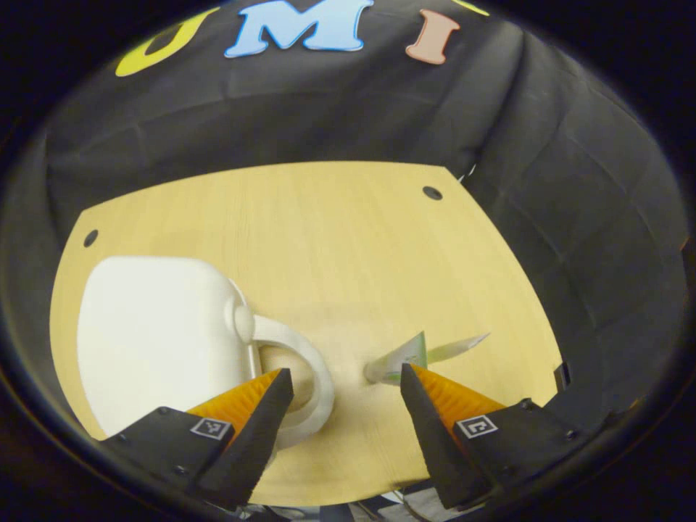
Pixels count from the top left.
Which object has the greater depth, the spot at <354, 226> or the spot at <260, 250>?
the spot at <354, 226>
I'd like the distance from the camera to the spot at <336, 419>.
25.7 centimeters
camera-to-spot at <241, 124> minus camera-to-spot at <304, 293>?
17.4 centimeters
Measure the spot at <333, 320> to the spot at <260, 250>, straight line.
19.8 centimeters
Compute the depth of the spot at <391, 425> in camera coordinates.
25.9 centimeters
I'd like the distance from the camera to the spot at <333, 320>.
35.5 centimeters
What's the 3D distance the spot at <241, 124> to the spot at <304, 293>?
62.9 centimeters
